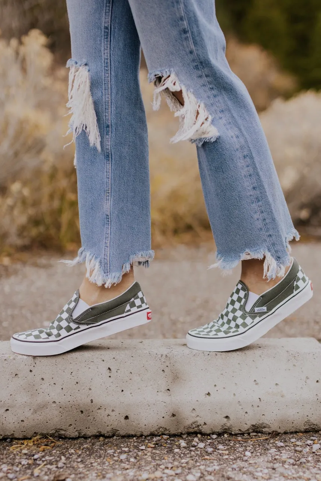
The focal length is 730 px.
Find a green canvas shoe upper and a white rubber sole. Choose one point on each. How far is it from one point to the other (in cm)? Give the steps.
Green canvas shoe upper: at (87, 316), depth ~ 133.4 cm
White rubber sole: at (81, 336), depth ~ 134.1 cm
Gap in the image plane ~ 3.9 cm
Depth gap = 134.1 - 133.4 = 0.7 cm
Distance = sqrt(gap in the image plane**2 + depth gap**2) = sqrt(3.9**2 + 0.7**2) = 4.0 cm
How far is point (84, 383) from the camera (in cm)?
132.1
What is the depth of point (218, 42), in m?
1.273
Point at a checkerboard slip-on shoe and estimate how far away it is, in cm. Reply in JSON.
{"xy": [85, 324], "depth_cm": 133.8}
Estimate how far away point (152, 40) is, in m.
1.236
